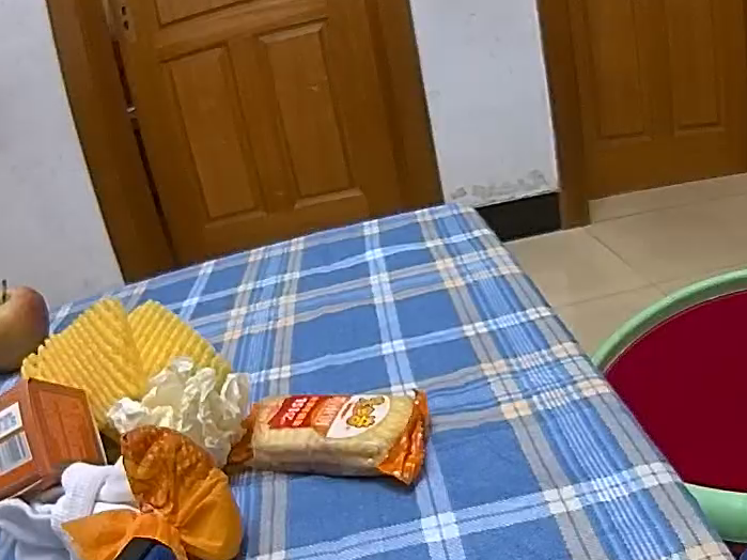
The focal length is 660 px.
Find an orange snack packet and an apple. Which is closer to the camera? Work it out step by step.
Orange snack packet: pixel (351, 433), depth ≈ 27.0 cm
Apple: pixel (12, 322), depth ≈ 42.1 cm
Depths: 27.0 < 42.1
Closer to the camera: orange snack packet
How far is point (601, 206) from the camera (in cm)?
216.9
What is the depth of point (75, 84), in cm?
147.6
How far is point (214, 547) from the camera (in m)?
0.227
